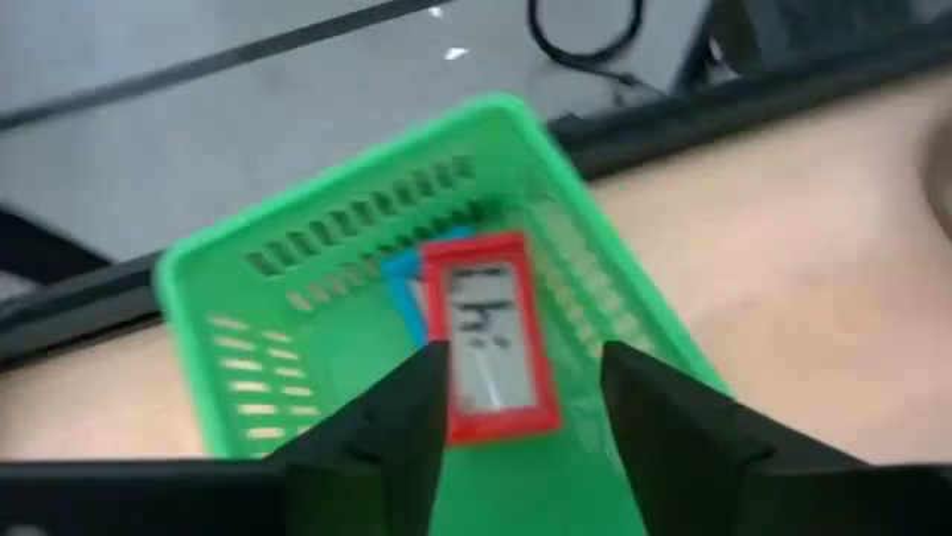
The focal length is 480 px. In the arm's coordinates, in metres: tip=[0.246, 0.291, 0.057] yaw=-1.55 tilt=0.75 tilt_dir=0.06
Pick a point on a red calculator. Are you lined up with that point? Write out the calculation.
Red calculator: pixel (491, 334)
Going straight down, the gripper lands at: (519, 385)
Gap right in the picture ≈ -0.008 m
Gap up in the picture ≈ 0.015 m
Picture right, in the arm's axes = (cos(yaw), sin(yaw)) = (cos(-1.55), sin(-1.55)) = (0.021, -1.000)
Picture up, in the arm's axes = (-sin(yaw), cos(yaw)) = (1.000, 0.021)
Move = gap right × picture right + gap up × picture up = -0.008 × (0.021, -1.000) + 0.015 × (1.000, 0.021) = (0.015, 0.008) m
Goal = tip + move = (0.246, 0.291) + (0.015, 0.008) = (0.261, 0.299) m
Distance to move = √(0.015² + 0.008²) = 0.017 m
Lined up (within 0.02 m)? 0.017 < 0.02, so yes
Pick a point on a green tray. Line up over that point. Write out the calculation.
Green tray: pixel (238, 268)
Going straight down, the gripper lands at: (519, 385)
Gap right in the picture ≈ -0.085 m
Gap up in the picture ≈ 0.033 m
Picture right, in the arm's axes = (cos(yaw), sin(yaw)) = (cos(-1.55), sin(-1.55)) = (0.021, -1.000)
Picture up, in the arm's axes = (-sin(yaw), cos(yaw)) = (1.000, 0.021)
Move = gap right × picture right + gap up × picture up = -0.085 × (0.021, -1.000) + 0.033 × (1.000, 0.021) = (0.031, 0.086) m
Goal = tip + move = (0.246, 0.291) + (0.031, 0.086) = (0.277, 0.377) m
Distance to move = √(0.031² + 0.086²) = 0.091 m
Lined up before the move (within 0.02 m)? 0.091 ≥ 0.02, so no
